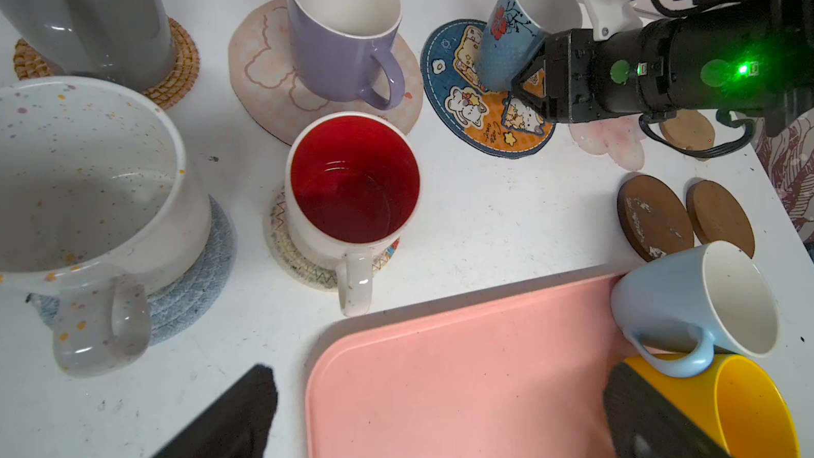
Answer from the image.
**If only the gripper can be moved, which way, right or left, should it go in the camera image to line up with the scuffed brown disc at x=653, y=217?**
right

**With fake shallow focus locked on the nearest part of the scene, which of the scuffed brown disc or the yellow cup would look crisper?**
the yellow cup

**Where should a robot be, left or right of the yellow cup, to pull it away from the side edge of the picture it's nearest?**
left

**Suppose the yellow cup were placed in the scuffed brown disc's spot. Would it appear smaller in the camera image than it does now?**
yes

**Suppose the scuffed brown disc is slid to the left in the camera's view while the gripper stays still. Relative to the gripper, is the scuffed brown disc moving away from it or toward it?**
toward it

